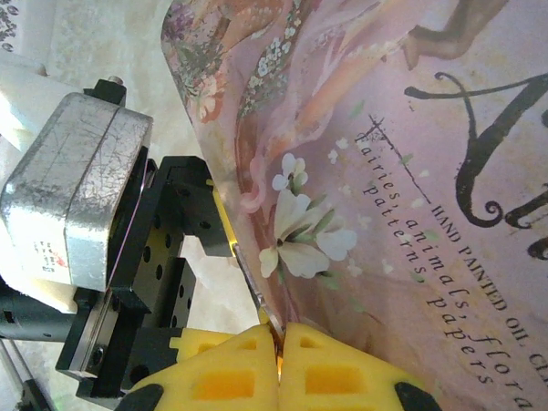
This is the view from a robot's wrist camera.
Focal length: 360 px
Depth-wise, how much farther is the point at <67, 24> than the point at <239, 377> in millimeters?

Just about 449 millimetres.

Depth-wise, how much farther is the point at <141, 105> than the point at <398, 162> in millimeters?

Just about 256 millimetres.

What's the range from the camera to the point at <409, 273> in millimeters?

Depth: 86 millimetres.

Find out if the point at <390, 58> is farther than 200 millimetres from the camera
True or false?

False

